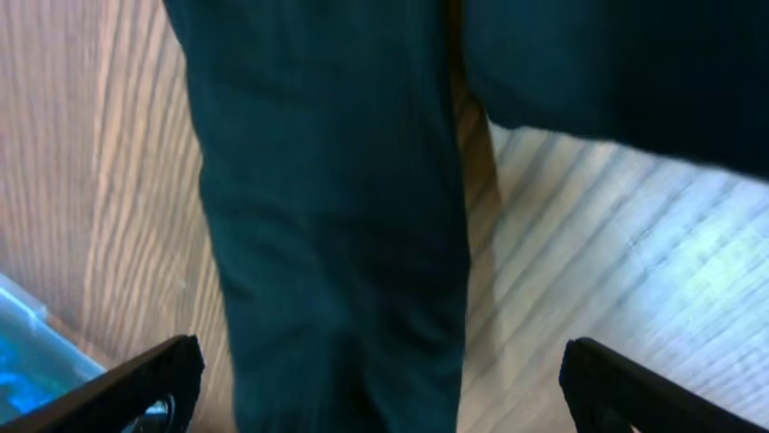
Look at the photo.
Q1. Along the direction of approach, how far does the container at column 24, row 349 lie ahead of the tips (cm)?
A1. About 14.9 centimetres

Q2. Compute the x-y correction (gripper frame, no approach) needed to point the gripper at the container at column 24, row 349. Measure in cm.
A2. Left by 26.9 centimetres, then down by 14.1 centimetres

